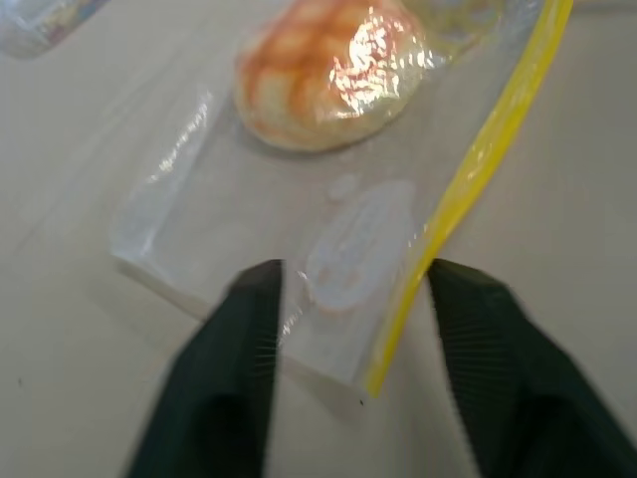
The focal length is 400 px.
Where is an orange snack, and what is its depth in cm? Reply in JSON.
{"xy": [325, 75], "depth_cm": 15.5}
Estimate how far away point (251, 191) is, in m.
0.16
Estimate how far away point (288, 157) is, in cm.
16.4
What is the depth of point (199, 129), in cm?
18.6
